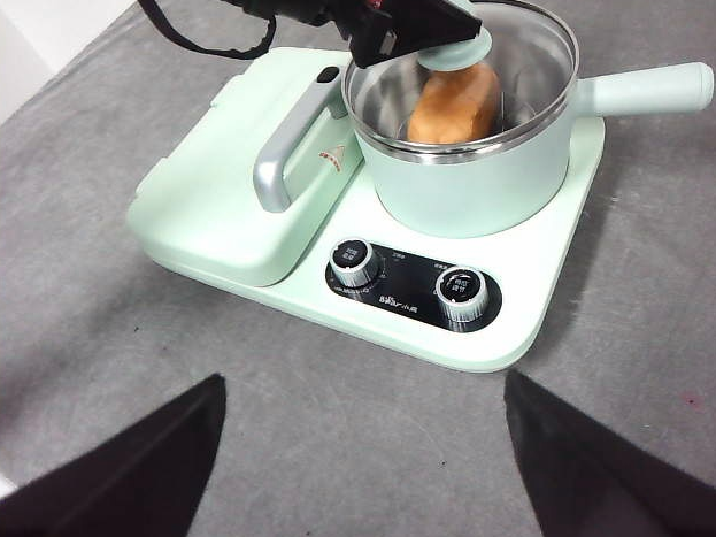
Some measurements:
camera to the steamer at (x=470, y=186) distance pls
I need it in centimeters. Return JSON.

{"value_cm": 34.1}

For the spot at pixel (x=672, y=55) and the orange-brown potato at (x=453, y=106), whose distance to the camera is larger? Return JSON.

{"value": "spot at pixel (x=672, y=55)"}

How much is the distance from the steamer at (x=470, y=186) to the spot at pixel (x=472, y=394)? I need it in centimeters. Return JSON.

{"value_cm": 15.0}

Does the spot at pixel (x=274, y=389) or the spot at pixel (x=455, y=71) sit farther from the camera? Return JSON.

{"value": "spot at pixel (x=274, y=389)"}

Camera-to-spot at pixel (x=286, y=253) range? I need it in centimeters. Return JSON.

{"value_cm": 40.2}

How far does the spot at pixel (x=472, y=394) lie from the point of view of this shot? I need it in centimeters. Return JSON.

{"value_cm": 37.5}

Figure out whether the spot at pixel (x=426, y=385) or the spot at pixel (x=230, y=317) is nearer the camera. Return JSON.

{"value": "spot at pixel (x=426, y=385)"}

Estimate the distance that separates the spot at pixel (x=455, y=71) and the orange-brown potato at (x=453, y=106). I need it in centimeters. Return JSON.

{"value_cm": 2.4}

